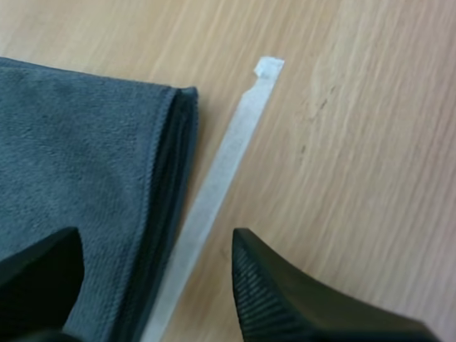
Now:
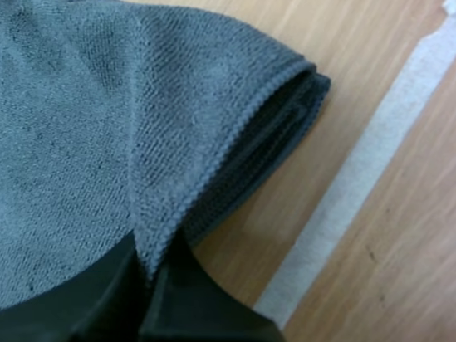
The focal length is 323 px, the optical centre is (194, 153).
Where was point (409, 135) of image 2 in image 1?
[242, 162]
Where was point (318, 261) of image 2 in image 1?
[188, 266]
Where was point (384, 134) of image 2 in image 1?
[226, 163]
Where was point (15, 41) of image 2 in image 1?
out of view
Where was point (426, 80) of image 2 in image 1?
[249, 121]
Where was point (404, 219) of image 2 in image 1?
[243, 224]
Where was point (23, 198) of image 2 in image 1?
out of view
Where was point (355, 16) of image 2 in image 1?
[201, 75]
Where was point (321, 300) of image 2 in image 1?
[192, 297]
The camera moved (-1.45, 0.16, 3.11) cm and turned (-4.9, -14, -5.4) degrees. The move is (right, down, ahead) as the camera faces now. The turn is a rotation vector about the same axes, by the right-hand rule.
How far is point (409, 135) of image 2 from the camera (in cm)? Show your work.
Match in image 1: (242, 162)
Lens distortion: small
Without the rotation = (242, 162) rotated by (4.9, 14, 5.4) degrees = (328, 143)
Disparity in x = 328 − 409 = -81 px
Pixels from centre = 328 − 194 = 134 px
Depth = (focal length × move right − pixels from centre × move ahead) ÷ disparity = (323 × (-1.45) − 134 × 3.11) ÷ (-81) = (-468.35 − 416.74) ÷ (-81) = -885.09 ÷ (-81) = 10.9 cm
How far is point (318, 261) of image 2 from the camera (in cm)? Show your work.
Match in image 1: (188, 266)
Lens distortion: small
Without the rotation = (188, 266) rotated by (4.9, 14, 5.4) degrees = (258, 240)
Disparity in x = 258 − 318 = -60 px
Pixels from centre = 258 − 194 = 64 px
Depth = (focal length × move right − pixels from centre × move ahead) ÷ disparity = (323 × (-1.45) − 64 × 3.11) ÷ (-60) = (-468.35 − 199.04) ÷ (-60) = -667.39 ÷ (-60) = 11.1 cm
